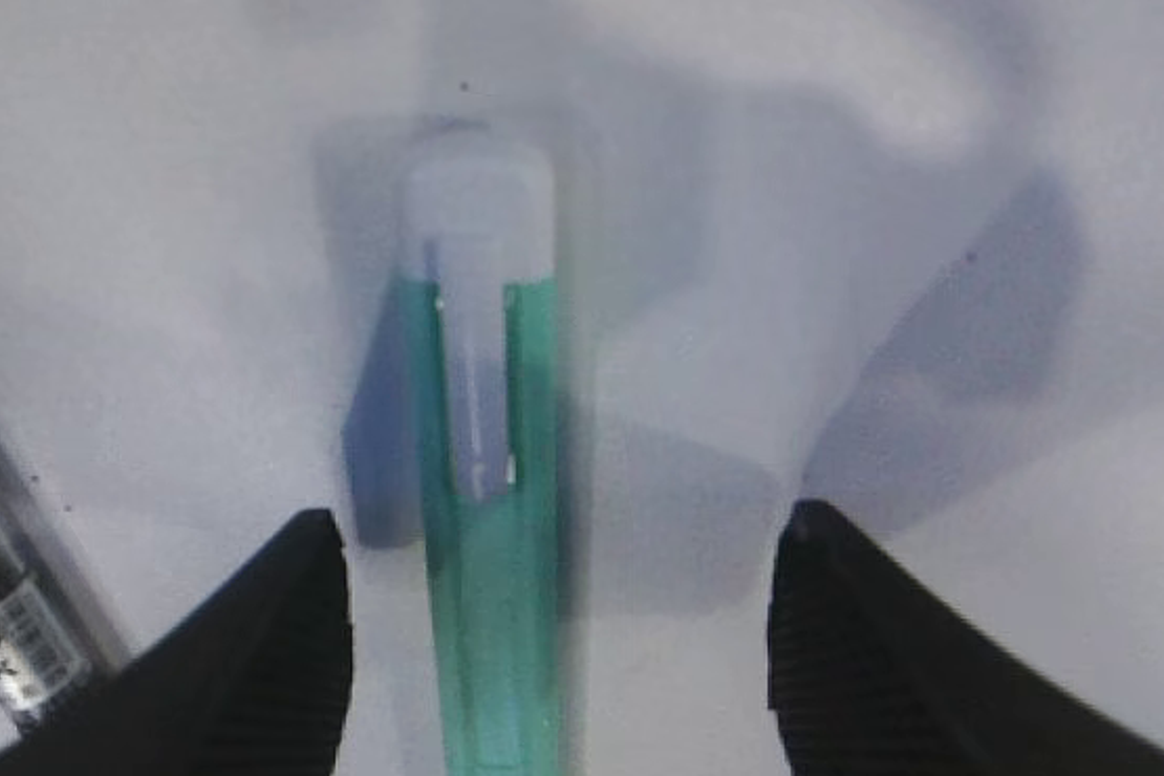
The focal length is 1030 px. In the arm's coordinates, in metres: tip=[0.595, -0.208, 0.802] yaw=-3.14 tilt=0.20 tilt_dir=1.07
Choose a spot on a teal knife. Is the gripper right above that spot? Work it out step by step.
Teal knife: at (491, 615)
Going straight down, the gripper lands at: (551, 536)
Offset right in the image ≈ -0.007 m
Offset up in the image ≈ -0.007 m
Image right, in the arm's axes = (cos(yaw), sin(yaw)) = (cos(-3.14), sin(-3.14)) = (-1.000, -0.002)
Image up, in the arm's axes = (-sin(yaw), cos(yaw)) = (0.002, -1.000)
Move = offset right × image right + offset up × image up = -0.007 × (-1.000, -0.002) + (-0.007) × (0.002, -1.000) = (0.007, 0.007) m
Goal = tip + move = (0.595, -0.208) + (0.007, 0.007) = (0.602, -0.201) m
Distance to move = √(0.007² + 0.007²) = 0.010 m
Lined up (within 0.02 m)? 0.010 < 0.02, so yes
